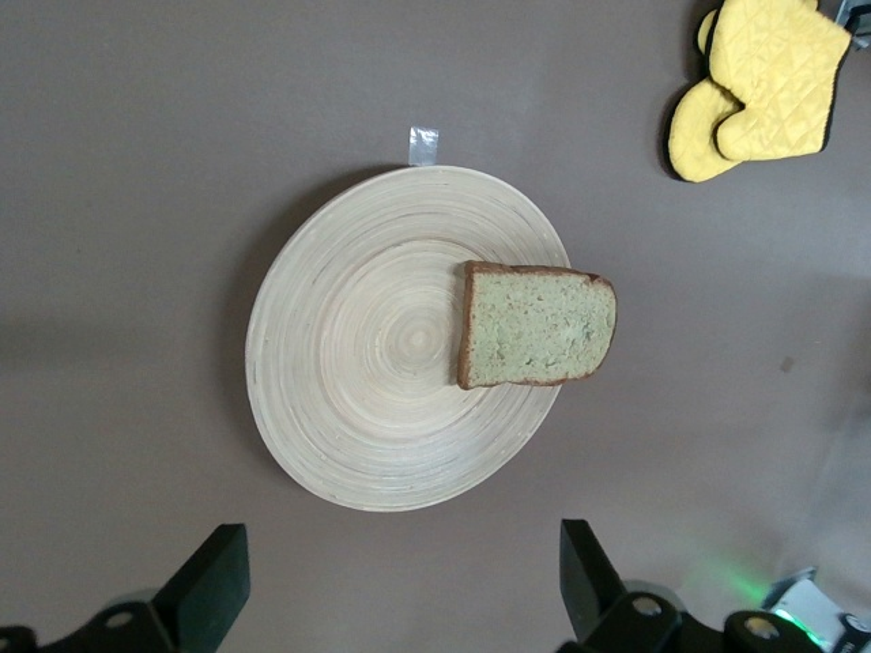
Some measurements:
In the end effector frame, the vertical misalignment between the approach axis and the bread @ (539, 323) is 0.044 m up.
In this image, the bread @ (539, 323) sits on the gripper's right.
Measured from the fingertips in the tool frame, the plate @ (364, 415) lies 0.056 m to the left, 0.035 m down and 0.291 m forward.
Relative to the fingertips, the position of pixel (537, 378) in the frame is higher.
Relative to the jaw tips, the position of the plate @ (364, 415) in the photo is higher.
